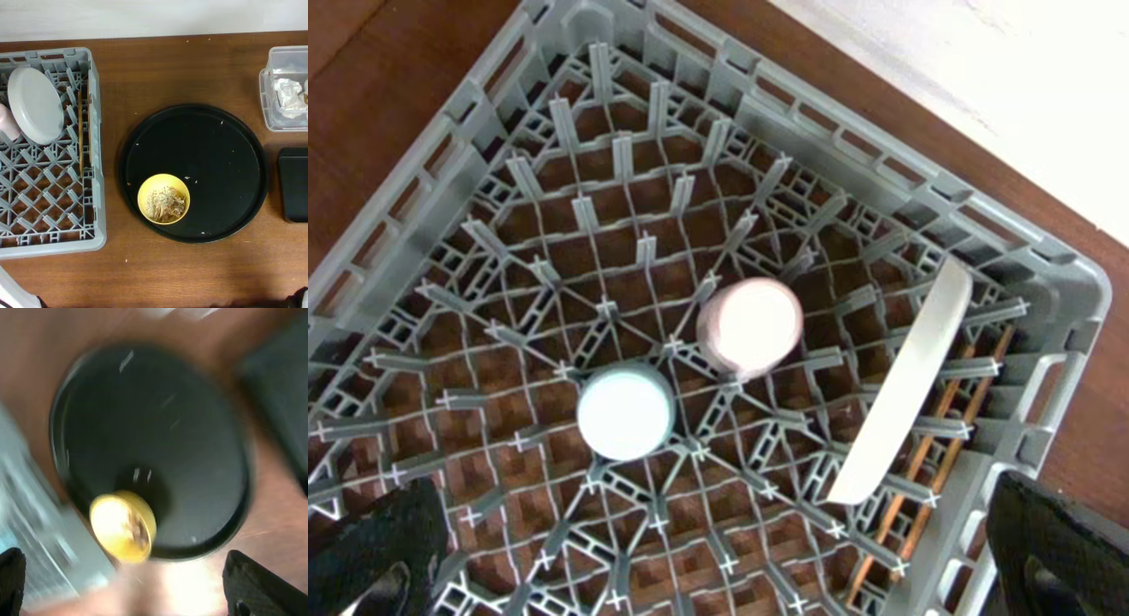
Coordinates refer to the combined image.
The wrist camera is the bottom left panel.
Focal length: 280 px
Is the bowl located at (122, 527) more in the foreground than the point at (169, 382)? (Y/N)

N

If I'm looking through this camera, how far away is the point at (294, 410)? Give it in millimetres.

332

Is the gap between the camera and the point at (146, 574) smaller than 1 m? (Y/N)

Y

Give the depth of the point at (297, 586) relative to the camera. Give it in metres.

0.414

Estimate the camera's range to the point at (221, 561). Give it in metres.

0.459

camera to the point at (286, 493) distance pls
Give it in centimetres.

37.3

